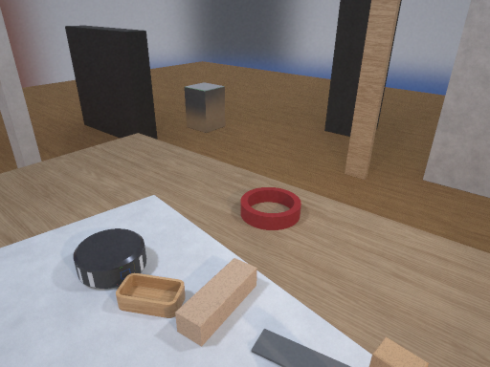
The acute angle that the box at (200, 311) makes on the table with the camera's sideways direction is 57°.
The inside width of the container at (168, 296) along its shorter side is 0.033 m.
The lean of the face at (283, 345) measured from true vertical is 90°.
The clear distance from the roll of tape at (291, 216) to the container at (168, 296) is 0.168 m.
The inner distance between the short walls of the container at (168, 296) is 0.064 m.
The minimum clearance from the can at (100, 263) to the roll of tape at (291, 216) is 0.163 m.
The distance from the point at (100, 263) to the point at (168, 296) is 0.089 m.
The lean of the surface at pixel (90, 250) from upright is 90°.
